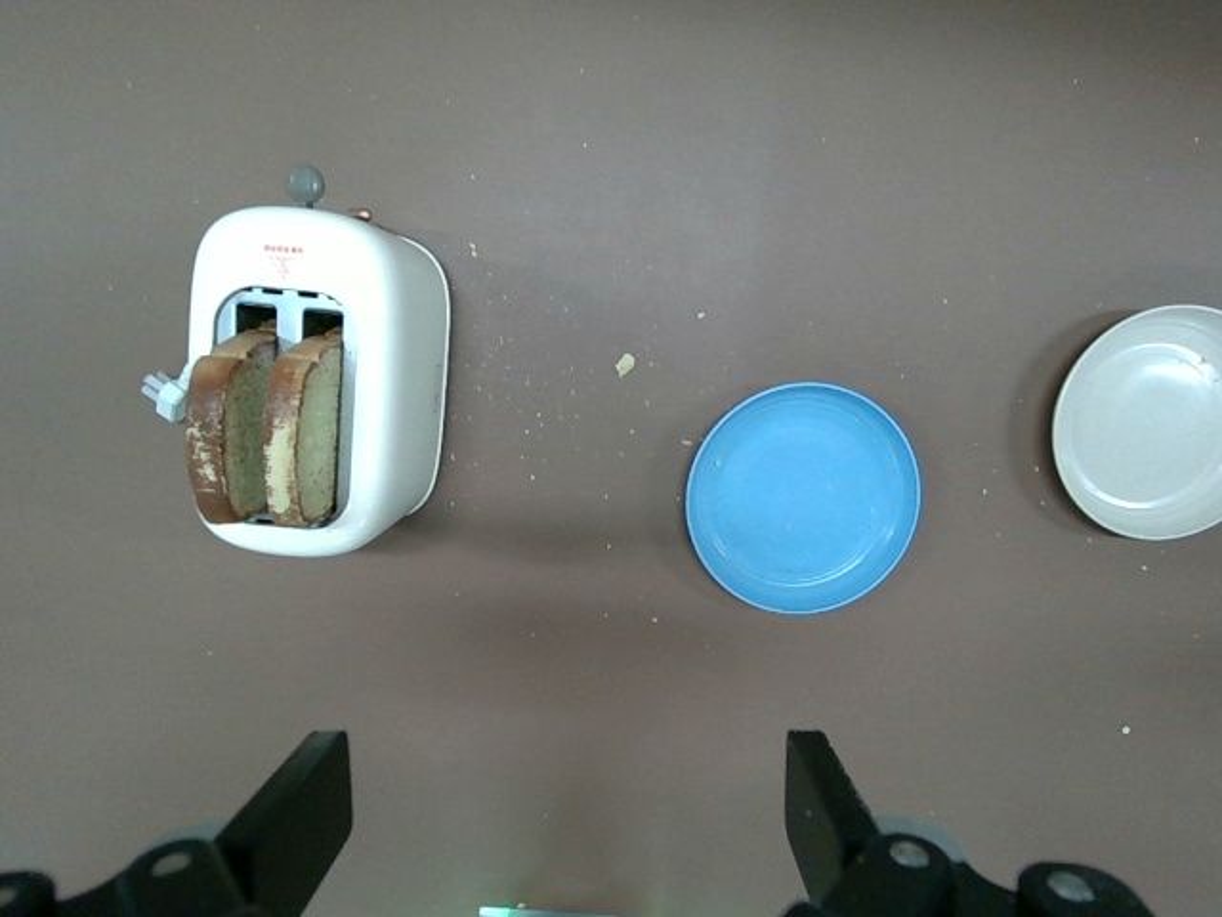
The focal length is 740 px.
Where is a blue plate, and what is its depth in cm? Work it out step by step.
Position in the image: (802, 497)
Opposite edges: (718, 583), (887, 414)
Apparent span = sqrt((887 - 718)**2 + (583 - 414)**2) = 239 px
Physical span ~ 20.0 cm
Depth = focal length * physical span / apparent span = 740 * 20.0 / 239 = 61.9 cm
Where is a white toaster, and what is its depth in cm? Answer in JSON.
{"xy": [411, 383], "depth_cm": 50.6}
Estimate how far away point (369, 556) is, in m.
0.65
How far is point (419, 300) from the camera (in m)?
0.51
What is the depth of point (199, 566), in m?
0.65
